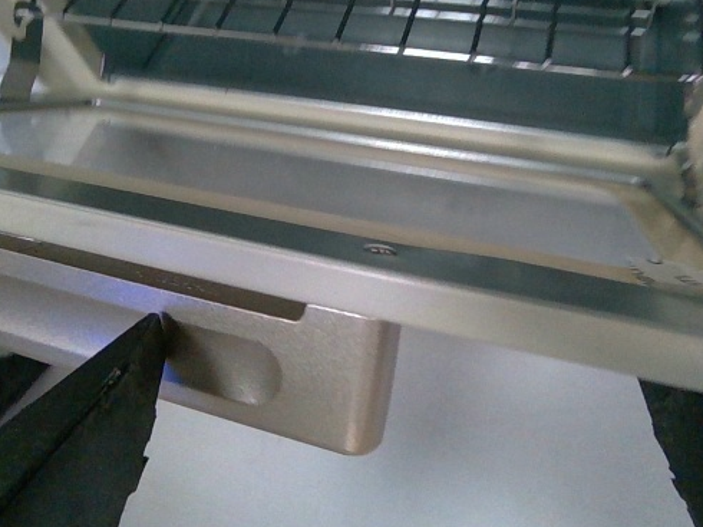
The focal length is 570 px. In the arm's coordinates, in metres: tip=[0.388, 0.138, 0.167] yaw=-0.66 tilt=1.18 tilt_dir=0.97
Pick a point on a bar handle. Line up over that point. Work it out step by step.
Bar handle: pixel (271, 355)
Spot straight below the gripper: (388, 331)
Offset right in the image ≈ -0.019 m
Offset up in the image ≈ -0.006 m
Image right, in the arm's axes = (cos(yaw), sin(yaw)) = (cos(-0.66), sin(-0.66)) = (0.790, -0.613)
Image up, in the arm's axes = (-sin(yaw), cos(yaw)) = (0.613, 0.790)
Move = offset right × image right + offset up × image up = -0.019 × (0.790, -0.613) + (-0.006) × (0.613, 0.790) = (-0.019, 0.007) m
Target = tip + move = (0.388, 0.138) + (-0.019, 0.007) = (0.369, 0.145) m
Distance to move = √((-0.019)² + 0.007²) = 0.02025 m
Lined up already (within 0.02 m)? 0.02025 ≥ 0.02, so no
